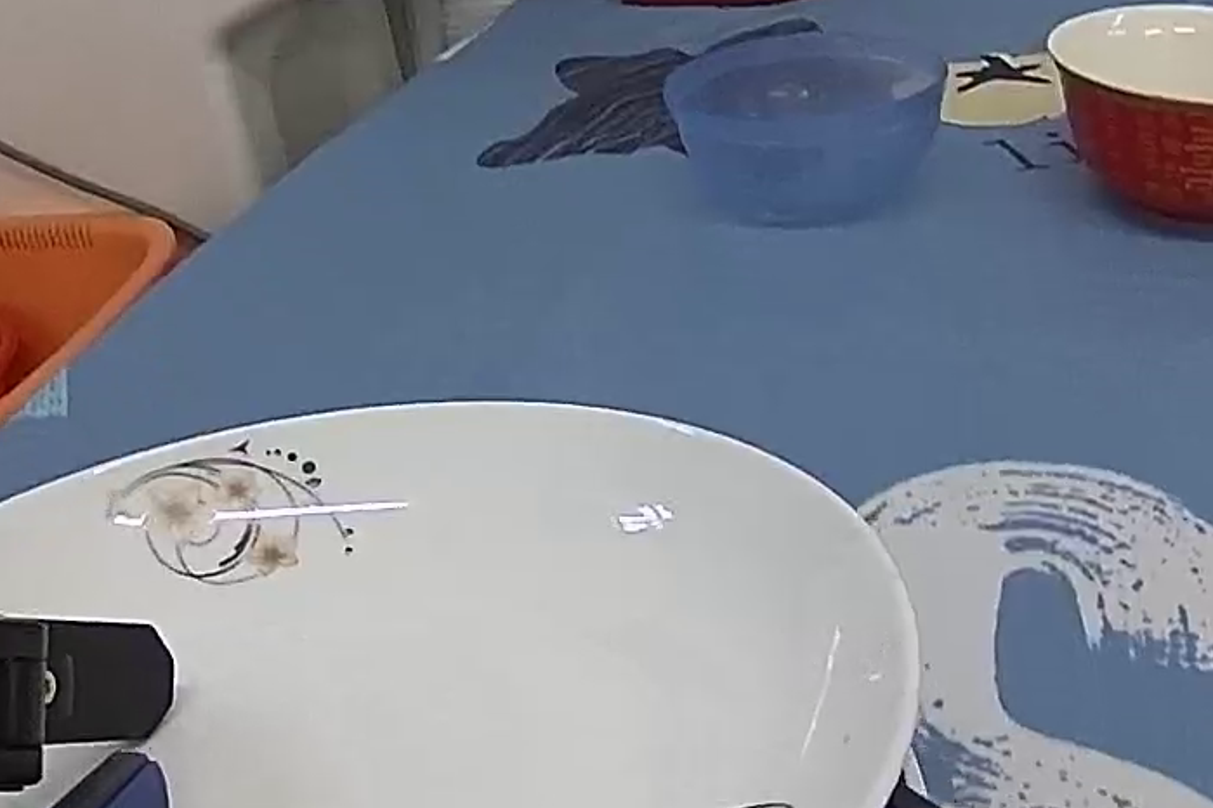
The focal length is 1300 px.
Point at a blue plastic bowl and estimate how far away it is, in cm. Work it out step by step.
Location: (814, 127)
Endpoints: (677, 128), (936, 128)
Apparent size = 936 - 677 = 259 px
Actual size ≈ 8.8 cm
Distance from the camera = focal length × actual size / apparent size = 1300 × 8.8 / 259 = 44.2 cm
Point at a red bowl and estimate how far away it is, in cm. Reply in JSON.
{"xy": [1208, 111], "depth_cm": 33.4}
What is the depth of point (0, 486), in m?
0.387
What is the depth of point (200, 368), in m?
0.427
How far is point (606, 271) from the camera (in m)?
0.430
